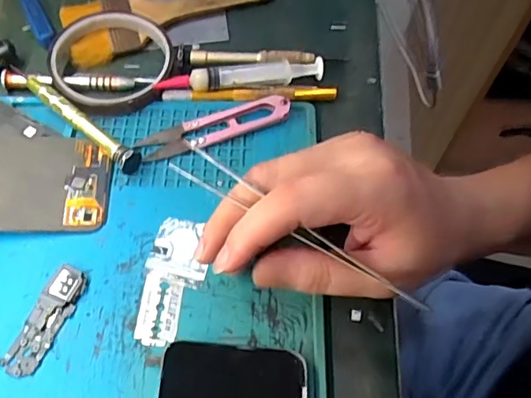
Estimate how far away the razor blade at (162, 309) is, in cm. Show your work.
Opposite edges: (166, 273), (152, 347)
Physical span parallel to the image plane: about 4.1 cm
Span in pixels = sqrt((166 - 152)^2 + (347 - 273)^2) = 75 px
Focal length: about 500 px
Depth = focal length * physical span / span in pixels = 500 * 4.1 / 75 = 27.3 cm
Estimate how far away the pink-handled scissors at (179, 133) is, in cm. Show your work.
Opposite edges: (137, 147), (289, 100)
Physical span parallel to the image plane: about 10.2 cm
Span in pixels = sqrt((289 - 137)^2 + (147 - 100)^2) = 159 px
Depth = focal length * physical span / span in pixels = 500 * 10.2 / 159 = 32.1 cm
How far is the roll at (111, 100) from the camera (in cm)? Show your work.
Opposite edges: (48, 60), (175, 60)
Physical span parallel to the image plane: about 8.8 cm
Span in pixels = 175 - 48 = 127 px
Depth = focal length * physical span / span in pixels = 500 * 8.8 / 127 = 34.6 cm
